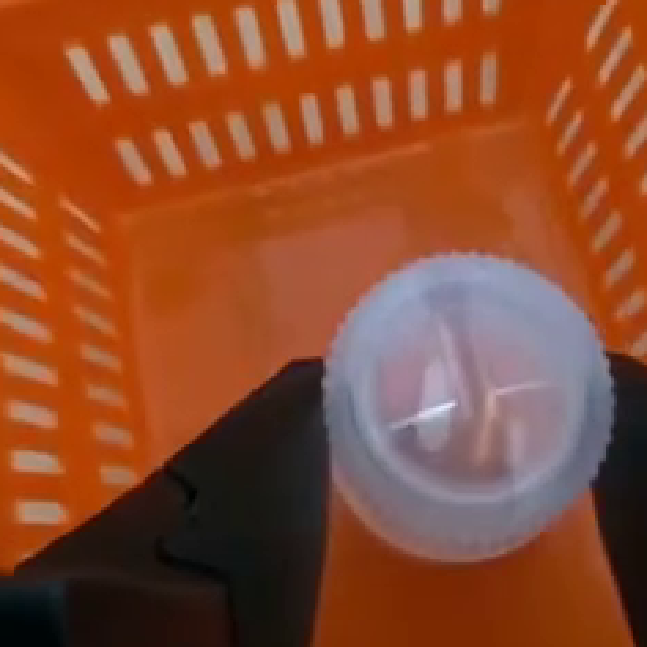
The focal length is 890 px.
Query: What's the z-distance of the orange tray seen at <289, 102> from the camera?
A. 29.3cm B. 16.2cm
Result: B
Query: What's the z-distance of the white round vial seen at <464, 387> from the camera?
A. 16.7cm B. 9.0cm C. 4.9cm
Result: B
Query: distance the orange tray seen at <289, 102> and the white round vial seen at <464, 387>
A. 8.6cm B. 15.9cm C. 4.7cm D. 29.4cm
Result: A
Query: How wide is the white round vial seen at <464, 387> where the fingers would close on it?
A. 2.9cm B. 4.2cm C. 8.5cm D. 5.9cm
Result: A
